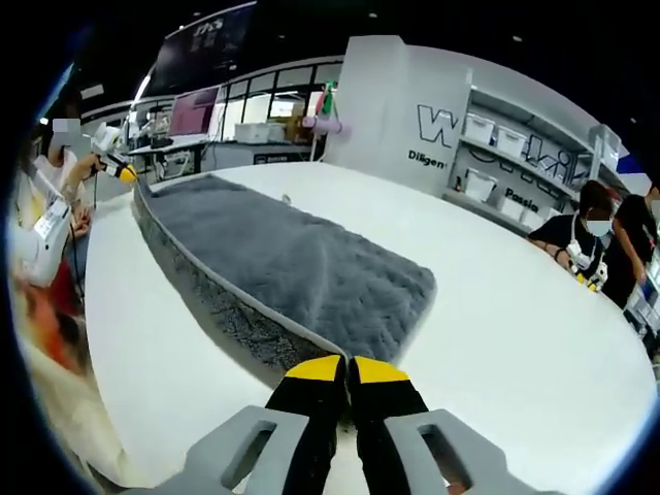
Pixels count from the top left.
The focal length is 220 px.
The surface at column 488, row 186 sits 1.72 m from the camera.
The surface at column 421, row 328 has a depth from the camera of 0.22 m.
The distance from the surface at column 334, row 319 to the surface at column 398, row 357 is 0.07 m.
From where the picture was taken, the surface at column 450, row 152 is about 2.15 m away.
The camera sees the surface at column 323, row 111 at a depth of 2.15 m.
